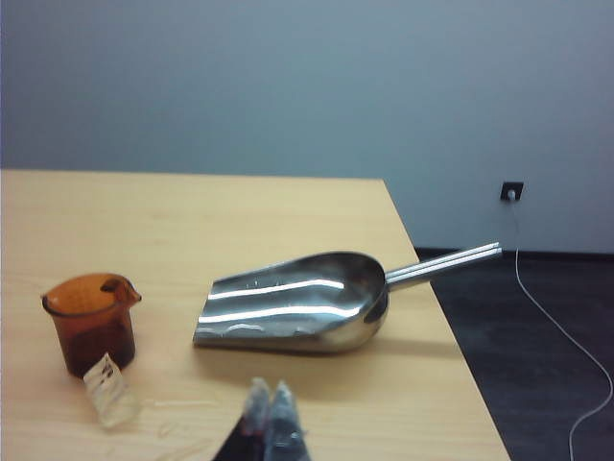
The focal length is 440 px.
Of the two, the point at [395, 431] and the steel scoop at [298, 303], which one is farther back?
The steel scoop at [298, 303].
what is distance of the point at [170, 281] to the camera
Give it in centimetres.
Around 45.4 cm.
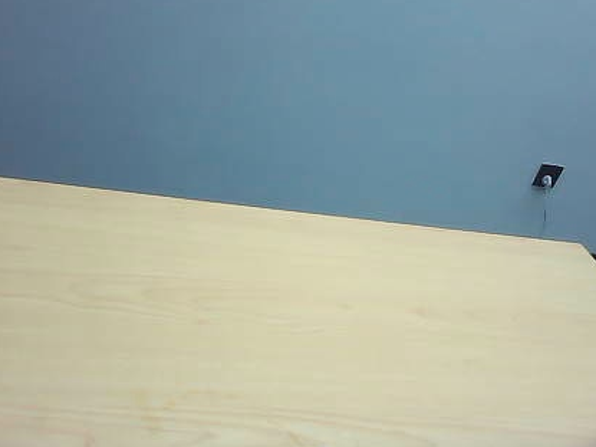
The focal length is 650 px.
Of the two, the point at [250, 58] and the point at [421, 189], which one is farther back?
The point at [421, 189].
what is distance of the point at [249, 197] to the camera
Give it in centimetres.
Around 212.0 cm.
